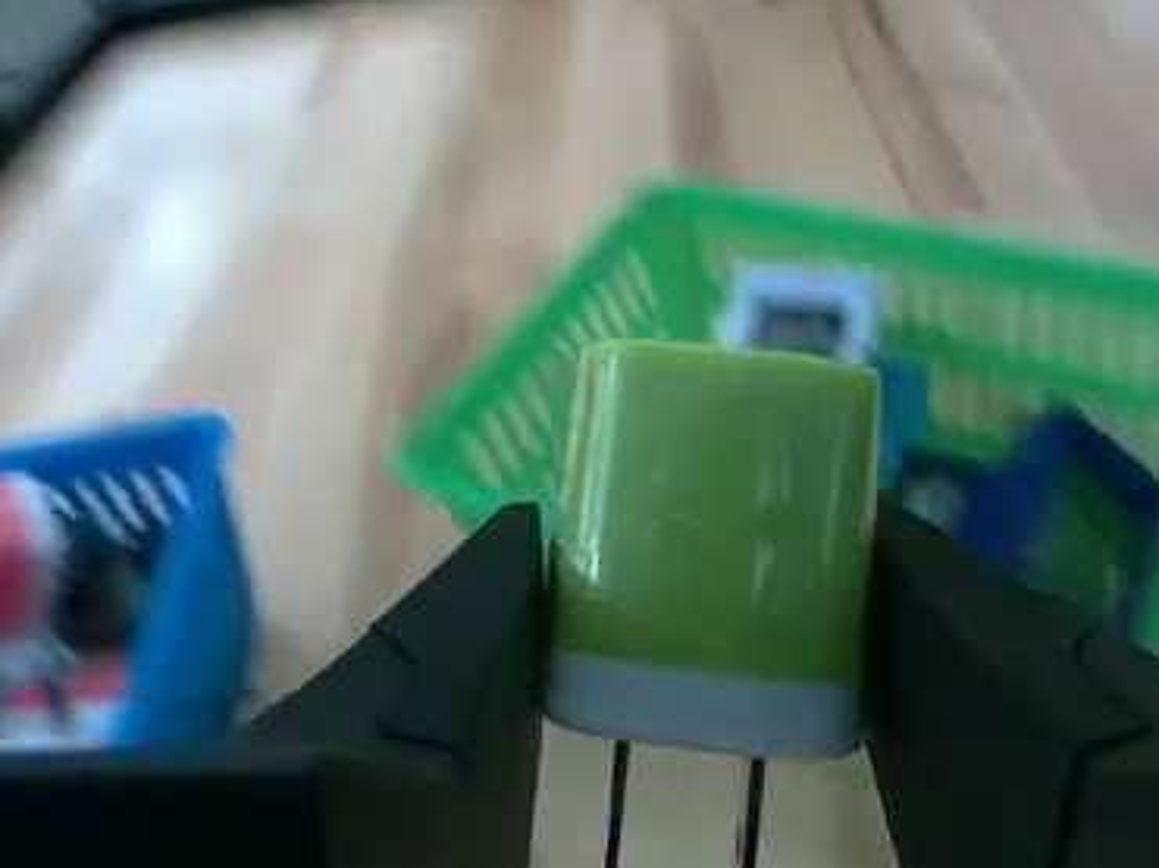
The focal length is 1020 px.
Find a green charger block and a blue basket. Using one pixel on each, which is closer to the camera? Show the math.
Green charger block: at (722, 443), depth ≈ 8.4 cm
Blue basket: at (133, 477), depth ≈ 22.7 cm
Depths: 8.4 < 22.7
Closer to the camera: green charger block
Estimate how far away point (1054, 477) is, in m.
0.21
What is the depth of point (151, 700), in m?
0.18
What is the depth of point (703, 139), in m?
0.39
